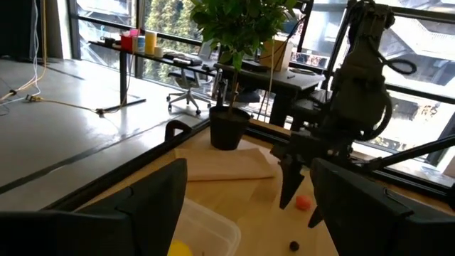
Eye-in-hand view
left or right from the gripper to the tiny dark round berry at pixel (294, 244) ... Right.
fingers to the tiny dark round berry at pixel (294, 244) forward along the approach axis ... 201 millimetres.
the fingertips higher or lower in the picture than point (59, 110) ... Lower.
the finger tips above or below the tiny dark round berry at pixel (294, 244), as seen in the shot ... Above.
